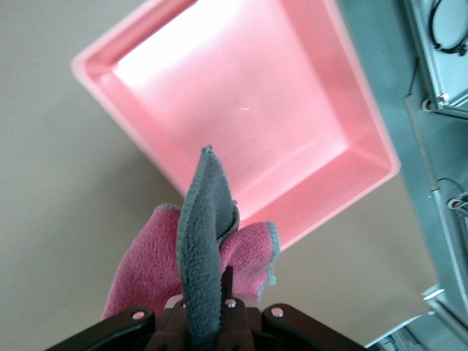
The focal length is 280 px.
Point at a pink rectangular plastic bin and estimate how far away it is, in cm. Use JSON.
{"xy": [259, 80], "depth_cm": 39.3}
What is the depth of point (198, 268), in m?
0.103
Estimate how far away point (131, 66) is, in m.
0.357
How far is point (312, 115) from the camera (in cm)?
42.8
